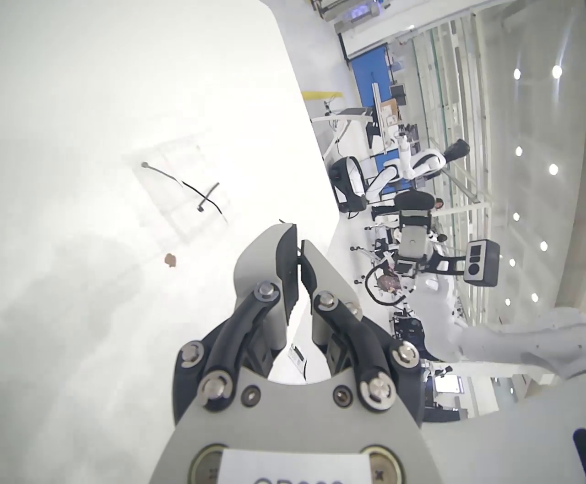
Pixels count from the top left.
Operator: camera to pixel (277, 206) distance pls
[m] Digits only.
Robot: 0.406
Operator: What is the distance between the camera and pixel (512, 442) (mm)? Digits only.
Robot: 280
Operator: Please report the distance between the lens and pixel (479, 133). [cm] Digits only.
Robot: 464.3
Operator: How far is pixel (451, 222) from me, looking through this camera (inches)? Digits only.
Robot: 220.8
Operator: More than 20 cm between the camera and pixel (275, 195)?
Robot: yes
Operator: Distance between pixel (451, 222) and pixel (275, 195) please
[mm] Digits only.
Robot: 6611
